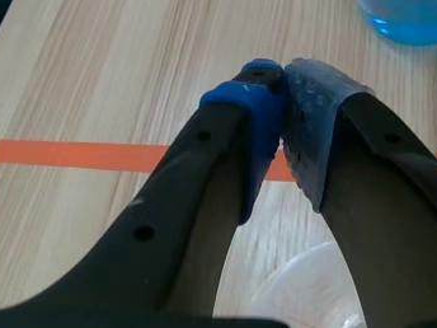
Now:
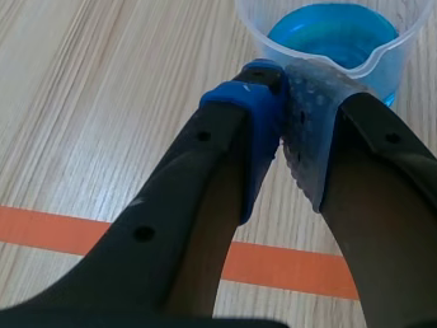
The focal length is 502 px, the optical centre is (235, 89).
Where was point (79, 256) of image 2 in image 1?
hidden
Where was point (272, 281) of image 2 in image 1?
hidden
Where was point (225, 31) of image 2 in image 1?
out of view
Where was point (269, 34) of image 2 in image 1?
out of view
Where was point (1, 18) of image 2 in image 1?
out of view
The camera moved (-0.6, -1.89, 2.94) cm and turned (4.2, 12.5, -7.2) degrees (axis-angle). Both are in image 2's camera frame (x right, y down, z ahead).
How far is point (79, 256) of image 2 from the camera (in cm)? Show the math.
In image 1: hidden, so can't triangulate
Estimated depth ~ 26.6 cm
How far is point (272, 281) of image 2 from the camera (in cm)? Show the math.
In image 1: hidden, so can't triangulate
Estimated depth ~ 24.4 cm
